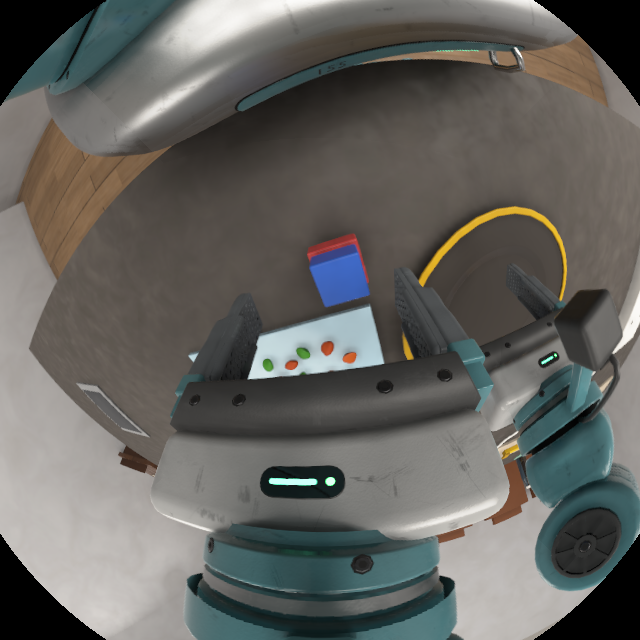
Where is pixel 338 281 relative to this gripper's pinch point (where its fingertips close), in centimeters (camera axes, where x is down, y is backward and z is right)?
(-1.9, -4.8, 1.4)

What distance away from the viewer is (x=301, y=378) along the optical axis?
0.07m

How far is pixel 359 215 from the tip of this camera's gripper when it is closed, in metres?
0.12

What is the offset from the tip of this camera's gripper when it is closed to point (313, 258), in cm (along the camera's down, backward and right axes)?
(-4.1, -5.4, -0.8)

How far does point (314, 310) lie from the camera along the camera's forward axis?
294 mm

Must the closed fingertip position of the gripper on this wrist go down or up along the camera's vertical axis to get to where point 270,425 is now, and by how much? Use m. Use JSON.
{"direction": "down", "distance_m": 0.043}

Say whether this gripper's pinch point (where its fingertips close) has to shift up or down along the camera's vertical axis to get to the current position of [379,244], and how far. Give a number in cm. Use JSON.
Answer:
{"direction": "up", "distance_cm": 6.8}

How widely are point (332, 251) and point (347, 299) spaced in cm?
4.6

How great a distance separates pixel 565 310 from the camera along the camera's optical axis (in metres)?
0.06

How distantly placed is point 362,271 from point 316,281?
41 millimetres

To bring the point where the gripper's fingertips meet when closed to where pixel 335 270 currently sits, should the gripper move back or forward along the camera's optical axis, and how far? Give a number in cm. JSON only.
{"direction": "forward", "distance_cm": 4.1}

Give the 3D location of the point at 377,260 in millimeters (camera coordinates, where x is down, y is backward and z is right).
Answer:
(-67, -251, 65)

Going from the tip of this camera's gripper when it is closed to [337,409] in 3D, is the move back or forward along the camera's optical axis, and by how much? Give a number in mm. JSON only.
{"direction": "back", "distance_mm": 96}

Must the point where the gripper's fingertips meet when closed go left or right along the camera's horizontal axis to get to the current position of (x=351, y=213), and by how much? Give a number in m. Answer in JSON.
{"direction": "right", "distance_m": 0.030}

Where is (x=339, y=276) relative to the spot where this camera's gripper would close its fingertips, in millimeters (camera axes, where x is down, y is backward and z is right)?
(-23, -45, 14)

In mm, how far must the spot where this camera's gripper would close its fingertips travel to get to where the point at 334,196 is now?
125

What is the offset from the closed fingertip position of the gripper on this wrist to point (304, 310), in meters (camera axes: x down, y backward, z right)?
(0.003, -0.141, -0.022)

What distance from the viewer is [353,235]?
0.704 ft

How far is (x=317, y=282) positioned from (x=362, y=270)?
1.60 inches

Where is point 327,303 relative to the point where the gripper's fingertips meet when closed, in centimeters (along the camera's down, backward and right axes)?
(-0.1, -6.1, 0.4)
